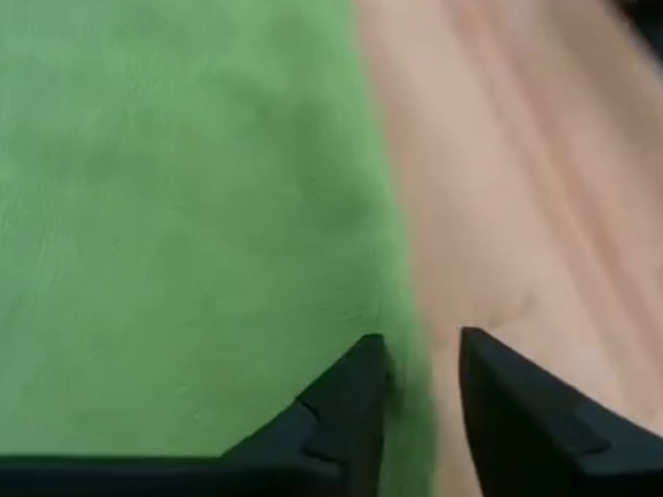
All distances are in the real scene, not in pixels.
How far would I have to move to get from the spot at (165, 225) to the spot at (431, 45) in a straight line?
4.5 inches
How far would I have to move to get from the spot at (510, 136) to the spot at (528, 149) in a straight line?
0.3 inches
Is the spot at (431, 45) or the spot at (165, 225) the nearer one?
The spot at (165, 225)
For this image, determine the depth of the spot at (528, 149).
7.0 inches
